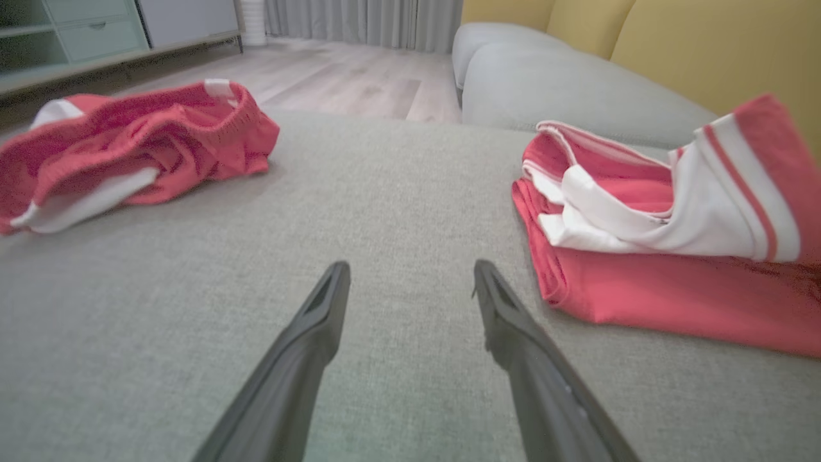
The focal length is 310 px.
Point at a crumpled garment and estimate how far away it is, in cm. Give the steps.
Location: (128, 147)
Opposite edges: (116, 98), (145, 204)
Apparent size = √((145 − 116)² + (204 − 98)²) = 110 px
True size ≈ 7.5 cm
Distance from the camera = focal length × true size / apparent size = 310 × 7.5 / 110 = 21.1 cm
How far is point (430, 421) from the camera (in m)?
0.128
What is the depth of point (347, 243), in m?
0.197
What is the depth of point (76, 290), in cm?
16.2
